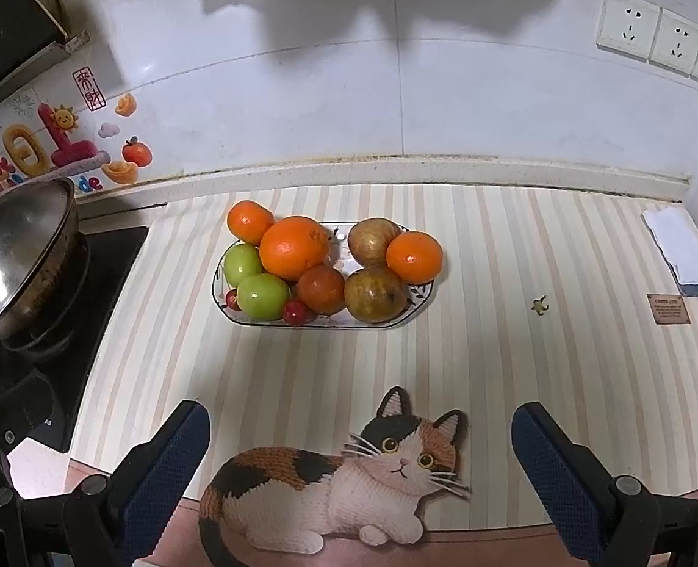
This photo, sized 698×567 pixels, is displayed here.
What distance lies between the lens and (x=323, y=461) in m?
0.350

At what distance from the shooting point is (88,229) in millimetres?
640

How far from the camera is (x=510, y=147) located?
1.671 feet

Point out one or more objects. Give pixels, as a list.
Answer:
- steel wok [14, 256]
- glass oval plate [240, 315]

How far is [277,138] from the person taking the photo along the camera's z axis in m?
0.537

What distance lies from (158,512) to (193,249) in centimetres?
52.6

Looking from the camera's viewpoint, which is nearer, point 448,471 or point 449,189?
point 448,471

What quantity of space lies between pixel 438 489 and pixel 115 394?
0.416 m

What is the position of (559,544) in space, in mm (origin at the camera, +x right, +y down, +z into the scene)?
(207, 254, 261)

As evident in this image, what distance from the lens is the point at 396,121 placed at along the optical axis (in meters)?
0.499

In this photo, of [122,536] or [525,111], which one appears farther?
[525,111]

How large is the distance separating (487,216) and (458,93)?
0.183m

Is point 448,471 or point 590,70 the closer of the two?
point 448,471

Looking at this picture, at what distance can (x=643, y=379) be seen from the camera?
1.122ft

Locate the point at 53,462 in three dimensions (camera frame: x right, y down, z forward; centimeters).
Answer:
(-41.9, 24.5, 36.2)

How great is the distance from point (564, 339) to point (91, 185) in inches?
33.40

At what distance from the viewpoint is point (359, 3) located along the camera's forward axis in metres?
0.357

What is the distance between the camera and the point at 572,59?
1.208 ft
